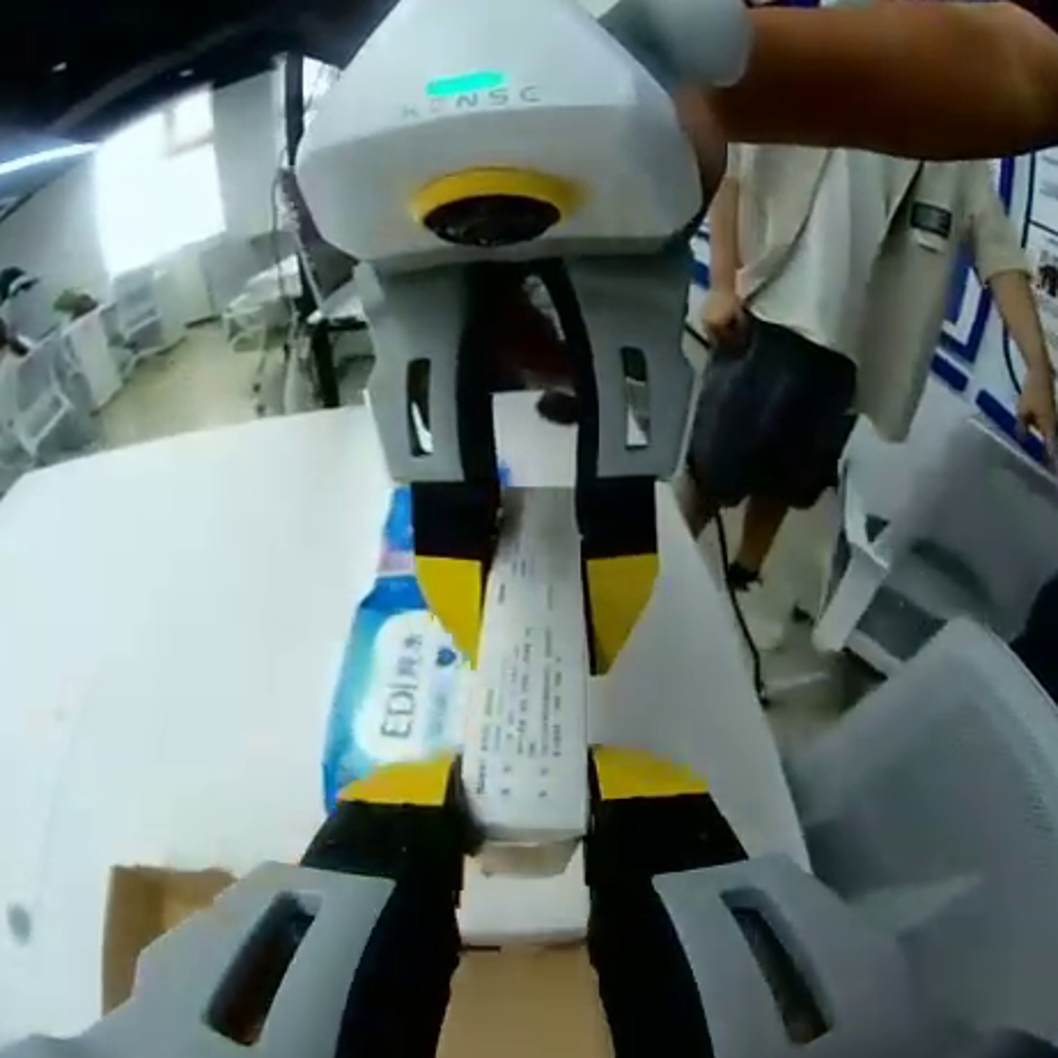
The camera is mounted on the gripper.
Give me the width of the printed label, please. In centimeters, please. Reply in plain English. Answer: Side to side, the width of the printed label is about 2.9 cm.
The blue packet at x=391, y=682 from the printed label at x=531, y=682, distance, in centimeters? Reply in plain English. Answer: Between the blue packet and the printed label, the distance is 19.2 cm.
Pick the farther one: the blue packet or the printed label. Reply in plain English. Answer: Between the blue packet and the printed label, the one lying at greater depth is the blue packet.
